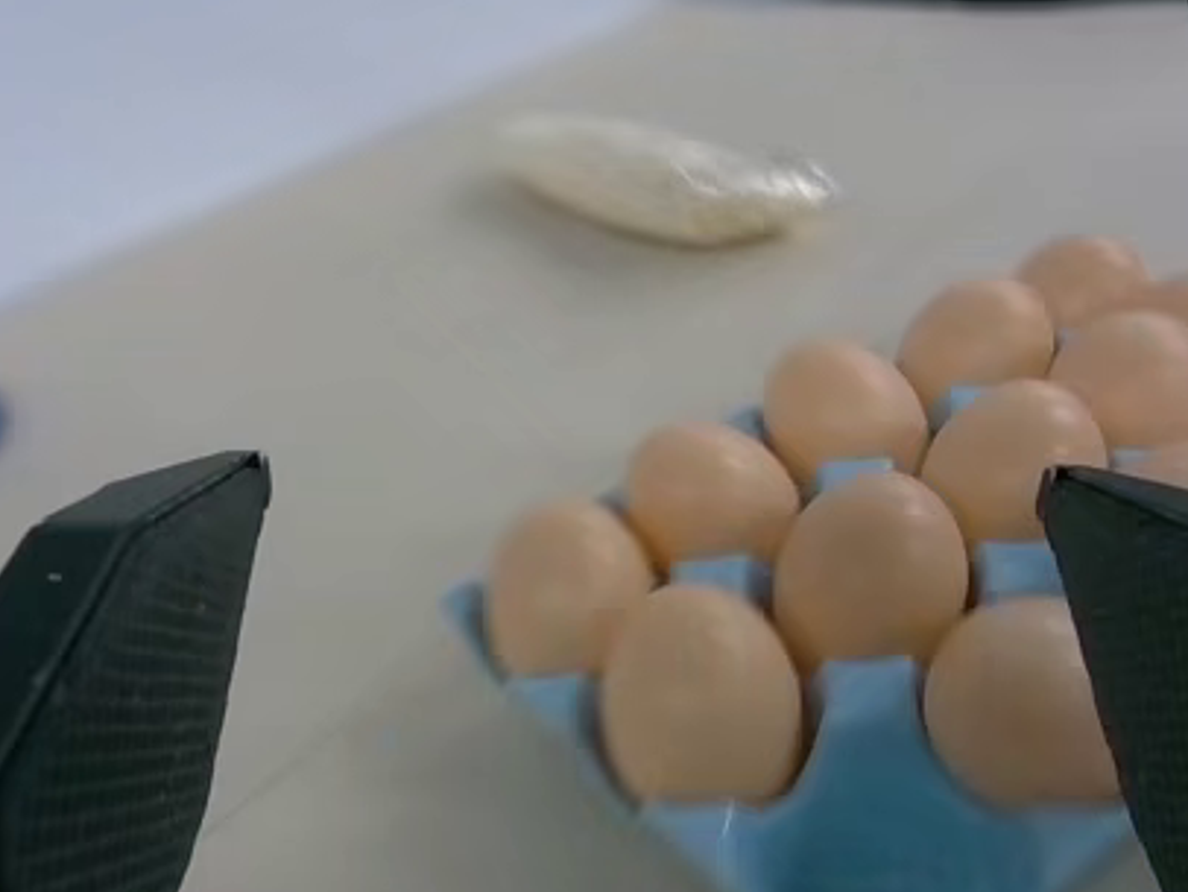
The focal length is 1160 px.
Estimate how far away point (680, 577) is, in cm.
26.1
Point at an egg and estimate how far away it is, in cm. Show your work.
Pixel: (703, 697)
Edges: (702, 586), (702, 799)
Size in the image = 799 - 586 = 213 px
Actual size ~ 4.1 cm
Depth = focal length * actual size / size in the image = 1160 * 4.1 / 213 = 22.3 cm
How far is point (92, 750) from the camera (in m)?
0.067
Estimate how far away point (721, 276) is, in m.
0.479
